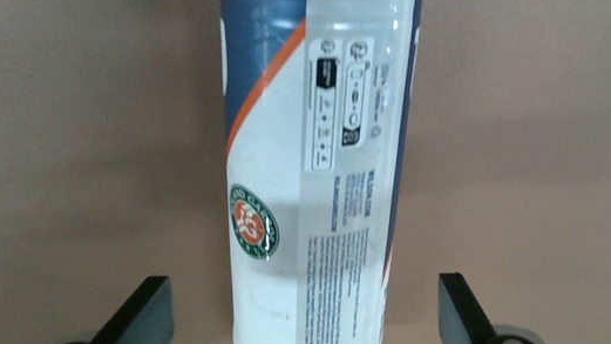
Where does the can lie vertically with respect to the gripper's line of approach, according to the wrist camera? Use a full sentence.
Seen from the wrist camera, the can sits off the gripper axis vertically, at 8.9 cm up.
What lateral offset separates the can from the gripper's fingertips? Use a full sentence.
Measured left/right from the fingertips, the can sits 0.7 cm right.
